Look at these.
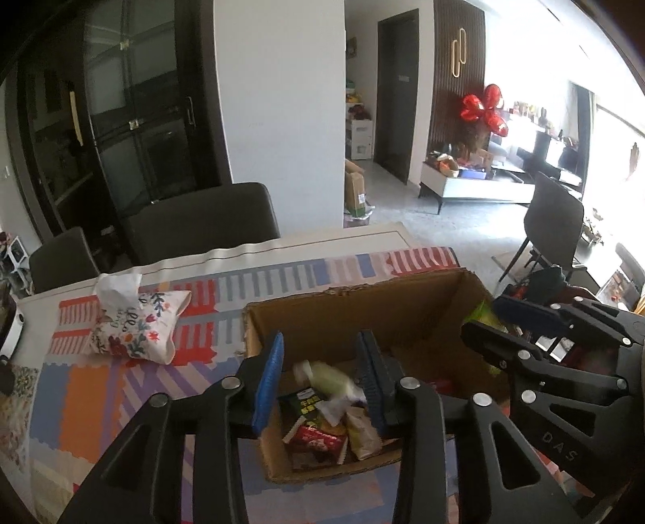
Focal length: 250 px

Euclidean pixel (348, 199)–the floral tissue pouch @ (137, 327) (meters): 1.32
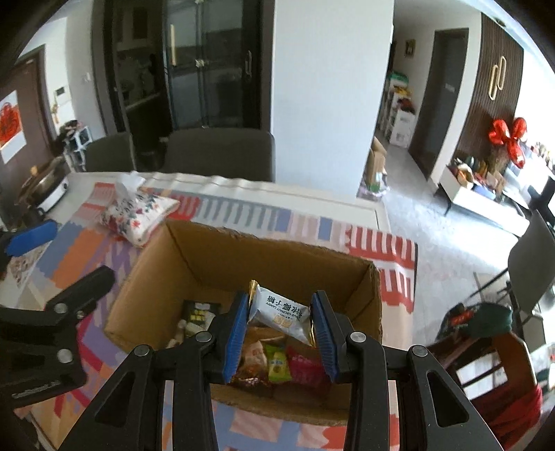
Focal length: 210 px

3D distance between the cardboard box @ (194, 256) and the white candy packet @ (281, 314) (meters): 0.18
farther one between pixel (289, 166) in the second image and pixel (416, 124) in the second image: pixel (416, 124) in the second image
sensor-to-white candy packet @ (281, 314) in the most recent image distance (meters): 0.12
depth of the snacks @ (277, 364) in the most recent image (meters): 0.21
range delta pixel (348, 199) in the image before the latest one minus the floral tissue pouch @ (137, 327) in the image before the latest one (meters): 1.13
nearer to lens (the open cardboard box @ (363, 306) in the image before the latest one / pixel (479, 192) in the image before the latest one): open cardboard box @ (363, 306) in the image before the latest one
